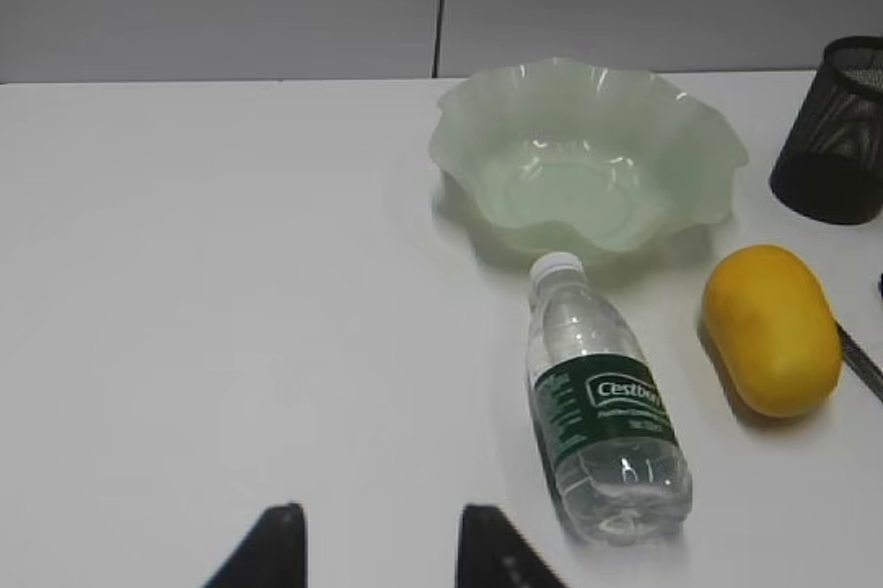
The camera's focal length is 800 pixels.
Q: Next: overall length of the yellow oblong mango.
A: 10.0 centimeters
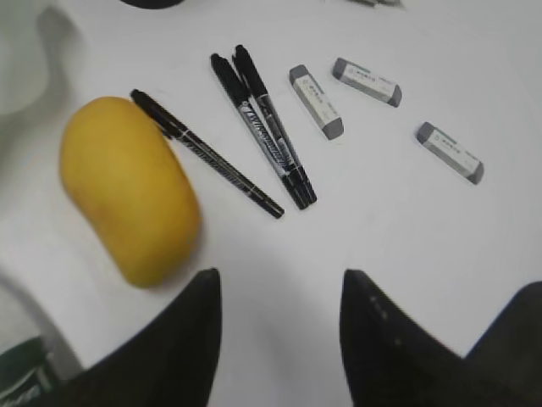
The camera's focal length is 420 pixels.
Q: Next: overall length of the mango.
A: 11.0 centimeters
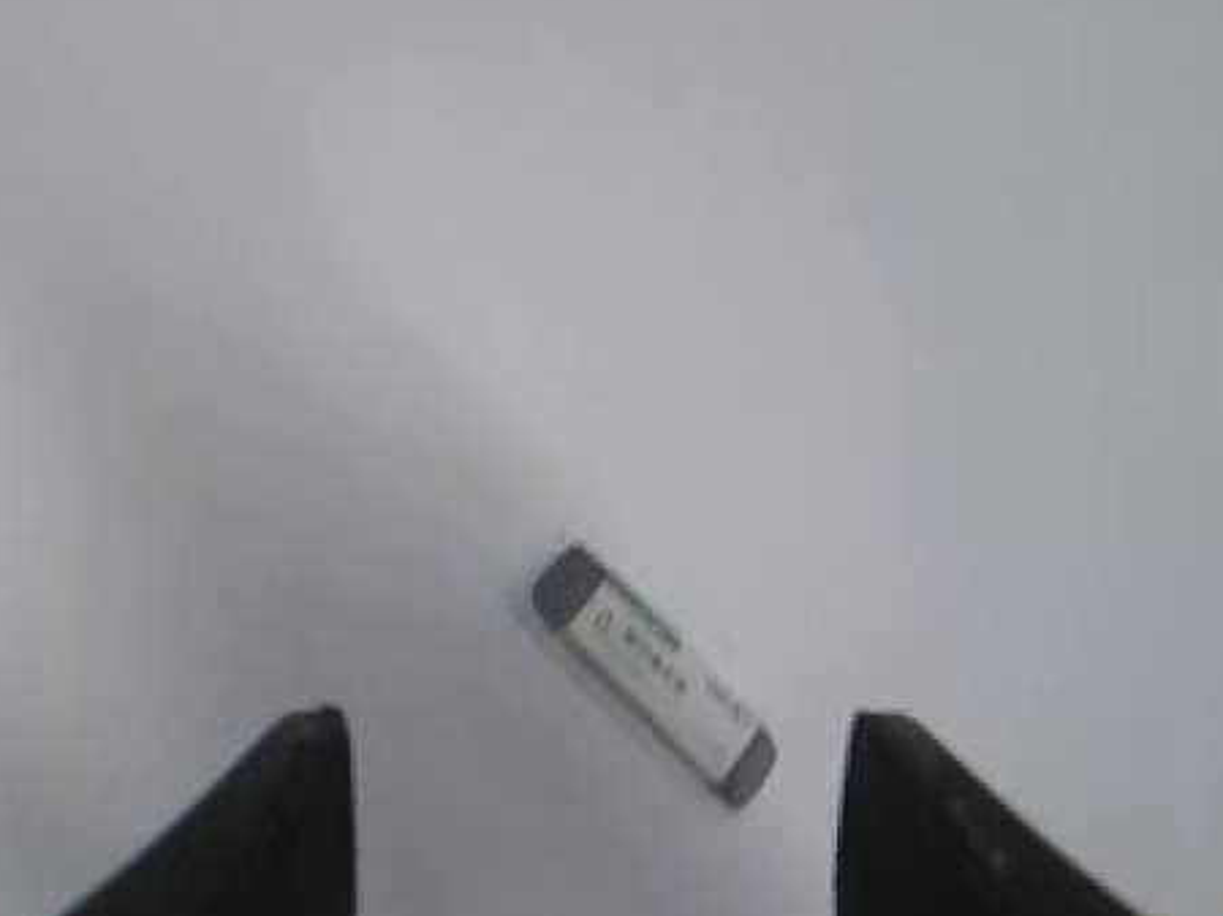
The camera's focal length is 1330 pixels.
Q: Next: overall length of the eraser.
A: 6.5 centimeters
